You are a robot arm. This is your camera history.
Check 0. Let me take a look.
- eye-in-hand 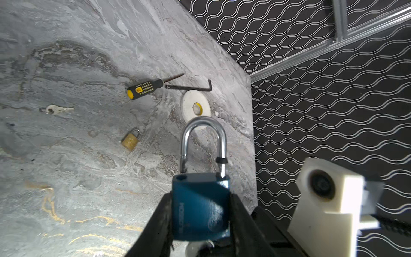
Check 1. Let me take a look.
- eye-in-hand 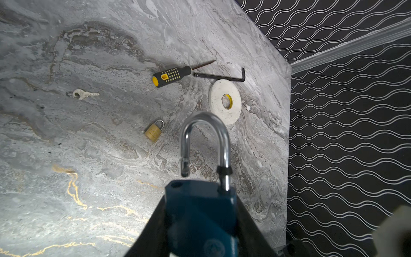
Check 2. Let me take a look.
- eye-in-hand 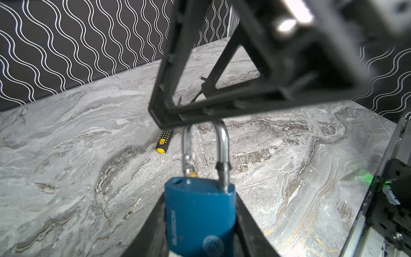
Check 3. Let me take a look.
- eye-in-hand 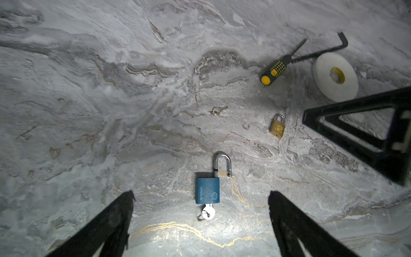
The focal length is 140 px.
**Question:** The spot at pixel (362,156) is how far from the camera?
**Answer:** 4.6 inches

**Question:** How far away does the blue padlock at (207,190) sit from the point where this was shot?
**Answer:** 8.6 inches

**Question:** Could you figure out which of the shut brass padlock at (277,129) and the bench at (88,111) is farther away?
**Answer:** The shut brass padlock

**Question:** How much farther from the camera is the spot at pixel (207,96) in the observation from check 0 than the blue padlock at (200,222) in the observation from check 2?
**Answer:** 17.2 inches

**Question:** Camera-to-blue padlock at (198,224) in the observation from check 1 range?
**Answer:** 2.8 inches

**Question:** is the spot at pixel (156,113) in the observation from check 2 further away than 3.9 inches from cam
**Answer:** No

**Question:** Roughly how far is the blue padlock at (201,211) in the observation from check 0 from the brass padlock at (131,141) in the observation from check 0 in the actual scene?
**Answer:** 9.9 inches

